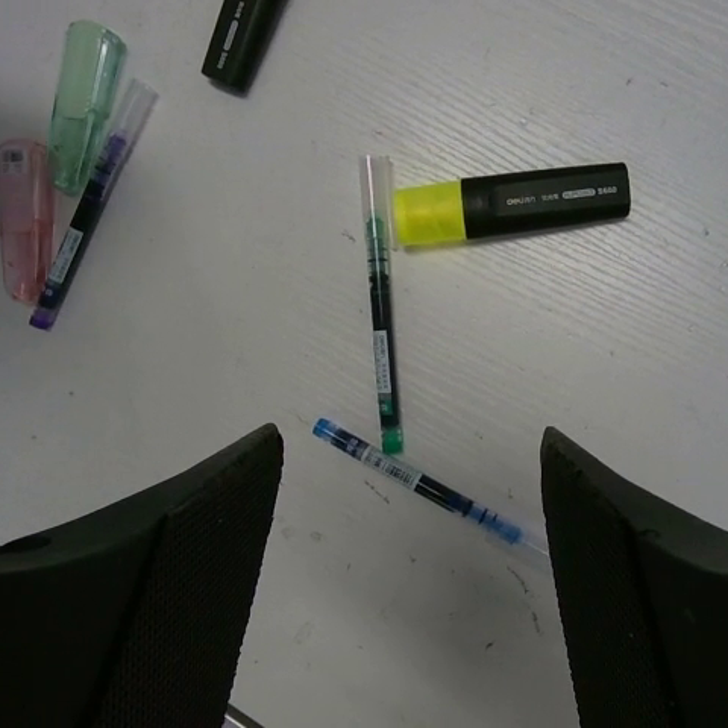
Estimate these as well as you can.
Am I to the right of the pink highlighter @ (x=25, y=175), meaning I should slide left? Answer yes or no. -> Yes
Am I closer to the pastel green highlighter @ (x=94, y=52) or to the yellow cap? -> The yellow cap
